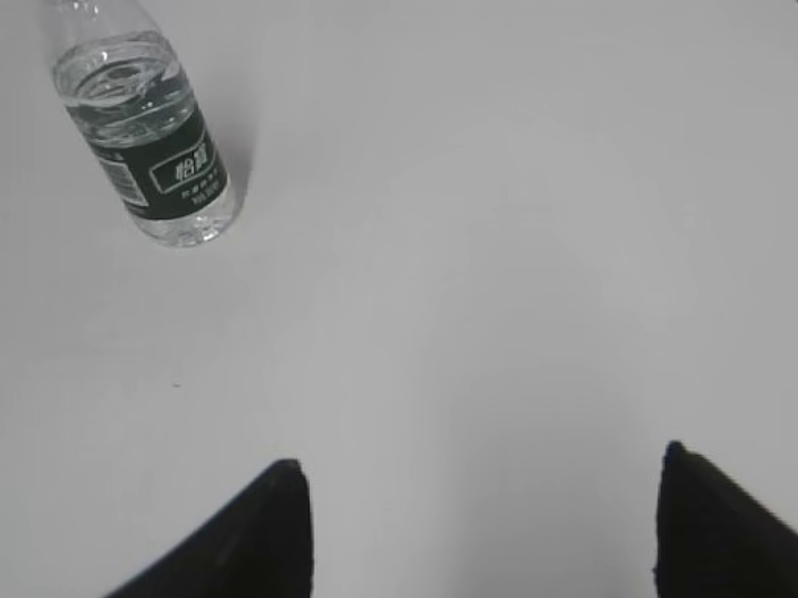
> Which side of the fingers is the bottle @ 124,87 on, and how far over? Reply in plain English.
About 167 mm to the left.
> Give the vertical distance between the gripper's pointing direction and the bottle @ 124,87 in the hand-mounted camera view. Reply in plain English.
Jog 33 mm up.
> In the direction the gripper is pointing, how far off is the bottle @ 124,87? Reply in plain English.
Roughly 285 mm.
